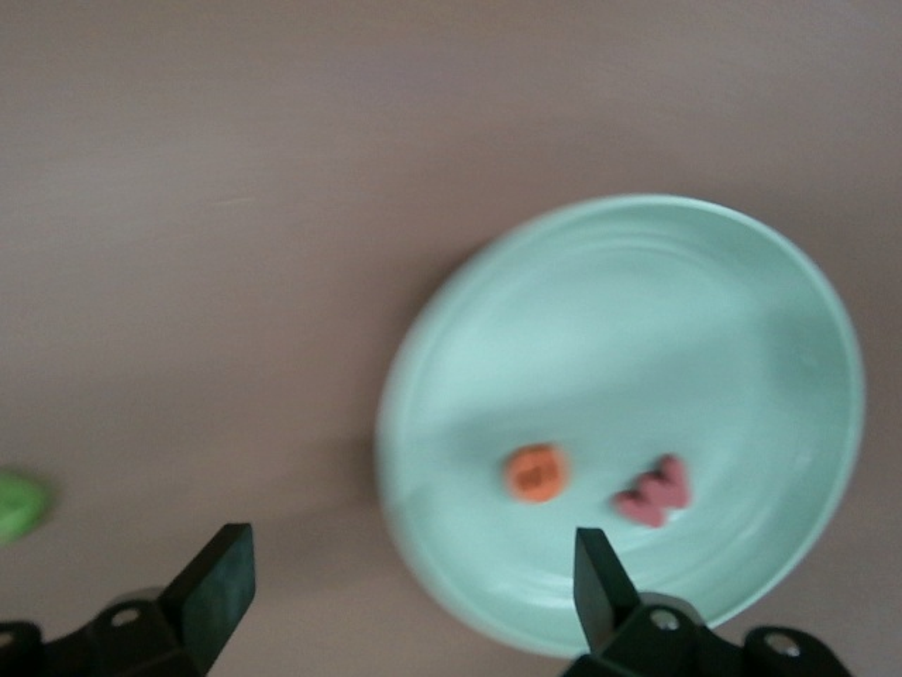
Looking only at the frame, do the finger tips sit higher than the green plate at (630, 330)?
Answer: No.
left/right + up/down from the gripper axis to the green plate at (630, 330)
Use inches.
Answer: The gripper should go 3.4 inches to the right and 2.2 inches up.
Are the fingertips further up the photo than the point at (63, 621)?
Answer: Yes.
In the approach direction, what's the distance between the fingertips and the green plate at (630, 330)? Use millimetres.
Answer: About 73 millimetres.
